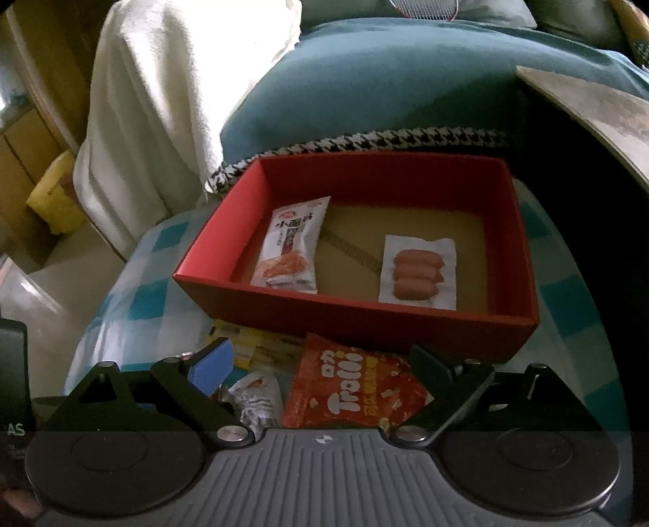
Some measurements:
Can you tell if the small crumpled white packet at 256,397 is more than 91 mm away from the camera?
Yes
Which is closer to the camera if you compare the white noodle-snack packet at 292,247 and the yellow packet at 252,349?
The yellow packet
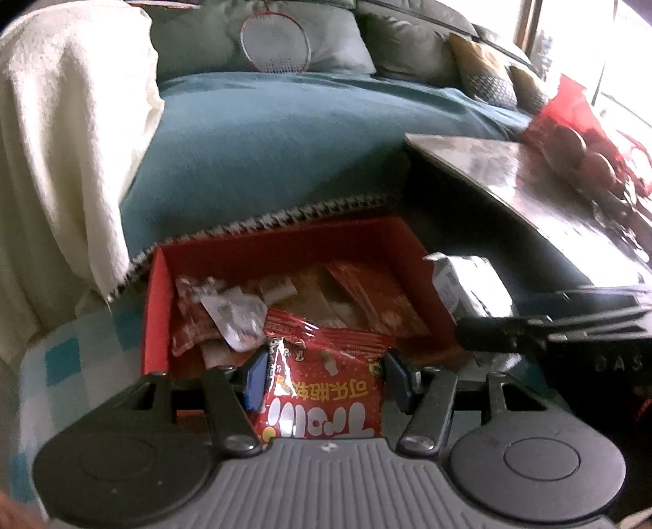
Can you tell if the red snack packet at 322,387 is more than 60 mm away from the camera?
Yes
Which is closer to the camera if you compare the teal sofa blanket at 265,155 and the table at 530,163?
The teal sofa blanket
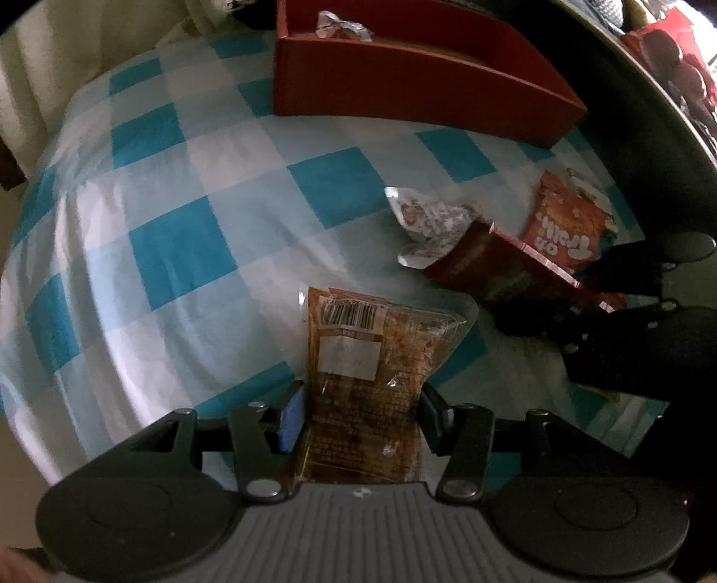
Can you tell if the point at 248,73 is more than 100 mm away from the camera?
Yes
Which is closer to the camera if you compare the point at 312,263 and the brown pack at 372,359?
The brown pack at 372,359
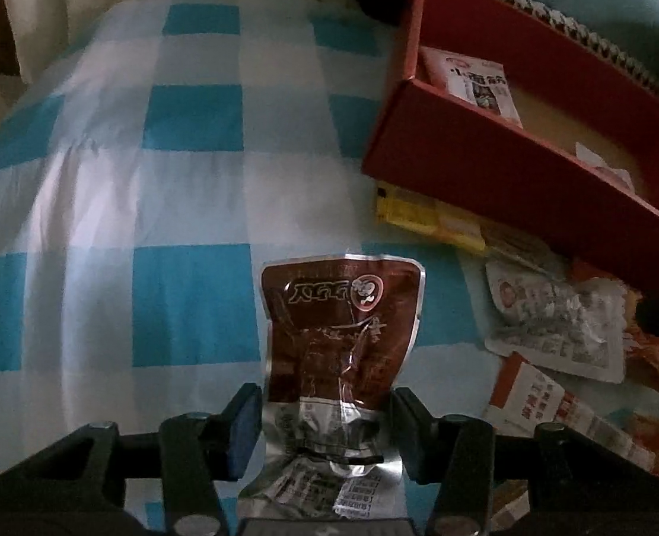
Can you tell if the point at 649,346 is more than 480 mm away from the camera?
No
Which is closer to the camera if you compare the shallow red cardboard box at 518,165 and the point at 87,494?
The point at 87,494
